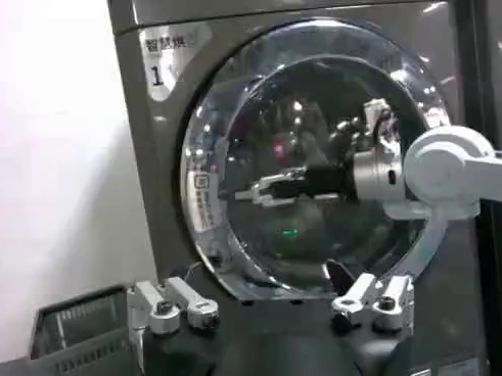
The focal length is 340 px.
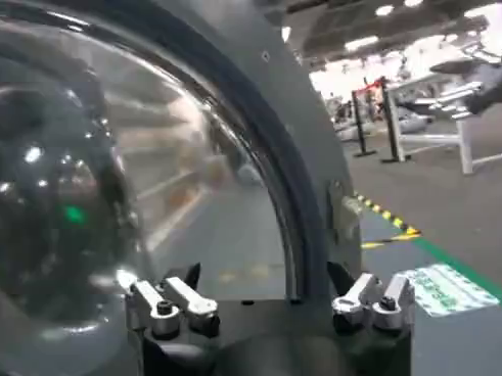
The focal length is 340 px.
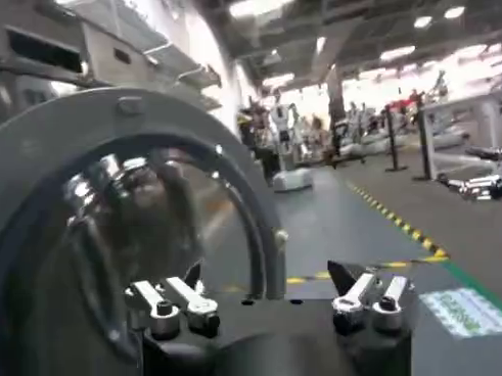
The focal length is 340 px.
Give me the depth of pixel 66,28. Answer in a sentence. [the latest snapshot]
The camera is 55.6 centimetres from pixel 66,28.
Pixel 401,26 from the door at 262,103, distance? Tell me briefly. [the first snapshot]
approx 33.7 centimetres
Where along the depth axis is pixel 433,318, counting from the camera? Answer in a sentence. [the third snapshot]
I'd say 117.8 centimetres.
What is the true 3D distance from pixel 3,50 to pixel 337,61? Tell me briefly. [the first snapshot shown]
About 123.4 centimetres apart.
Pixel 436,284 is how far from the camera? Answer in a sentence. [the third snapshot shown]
I'd say 142.0 centimetres.
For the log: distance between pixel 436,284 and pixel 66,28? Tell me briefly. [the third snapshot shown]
roughly 154.7 centimetres
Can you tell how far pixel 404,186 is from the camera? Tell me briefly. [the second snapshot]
Looks like 261.4 centimetres.
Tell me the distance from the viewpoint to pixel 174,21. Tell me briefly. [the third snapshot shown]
About 440.6 centimetres from the camera.
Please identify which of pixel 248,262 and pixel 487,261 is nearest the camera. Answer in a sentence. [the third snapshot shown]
The nearer one is pixel 248,262.
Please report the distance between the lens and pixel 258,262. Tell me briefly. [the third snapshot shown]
Looks like 61.9 centimetres.
